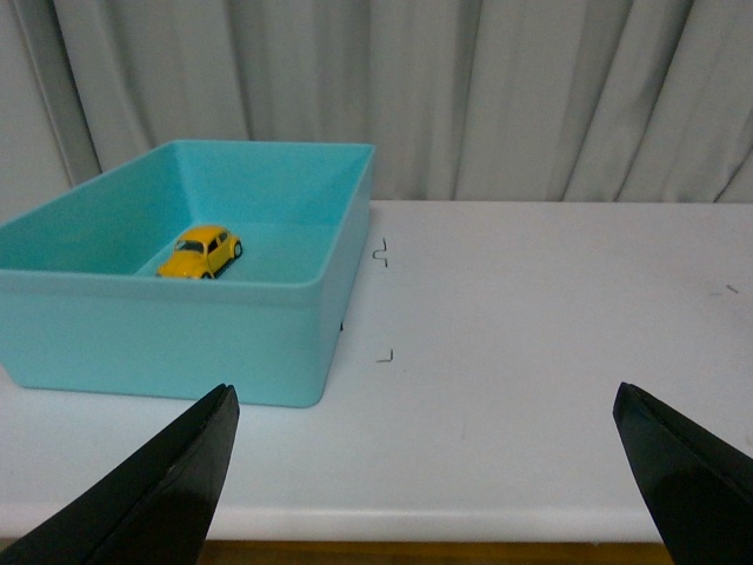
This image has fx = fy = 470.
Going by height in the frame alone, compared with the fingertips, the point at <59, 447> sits lower.
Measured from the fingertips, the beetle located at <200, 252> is 40.8 cm away.
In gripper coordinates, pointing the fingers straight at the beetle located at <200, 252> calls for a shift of 18.1 cm to the left and 13.0 cm down.
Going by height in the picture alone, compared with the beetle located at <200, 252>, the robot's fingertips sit lower.
